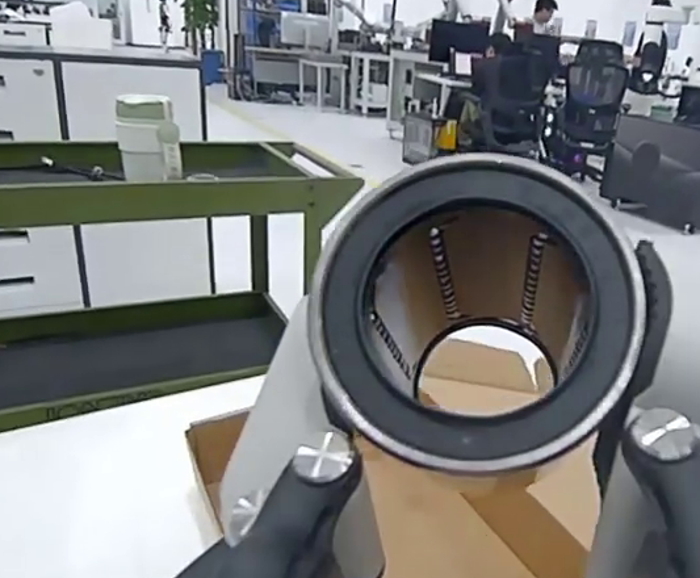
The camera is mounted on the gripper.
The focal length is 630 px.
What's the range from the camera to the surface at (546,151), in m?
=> 4.59m
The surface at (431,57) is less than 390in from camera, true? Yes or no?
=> yes
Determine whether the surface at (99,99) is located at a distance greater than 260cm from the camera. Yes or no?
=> no
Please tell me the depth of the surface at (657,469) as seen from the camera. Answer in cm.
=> 8cm
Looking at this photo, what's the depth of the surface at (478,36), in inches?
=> 182in
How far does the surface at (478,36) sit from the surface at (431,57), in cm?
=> 39cm
